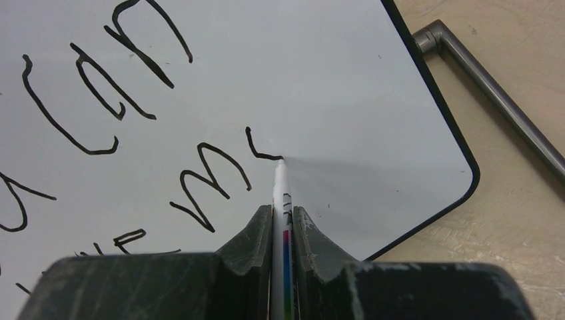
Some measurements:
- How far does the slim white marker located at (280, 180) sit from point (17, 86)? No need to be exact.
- 15 cm.
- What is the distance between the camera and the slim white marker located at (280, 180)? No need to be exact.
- 16 cm.
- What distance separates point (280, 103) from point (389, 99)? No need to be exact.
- 7 cm.
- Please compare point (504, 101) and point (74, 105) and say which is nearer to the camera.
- Point (74, 105).
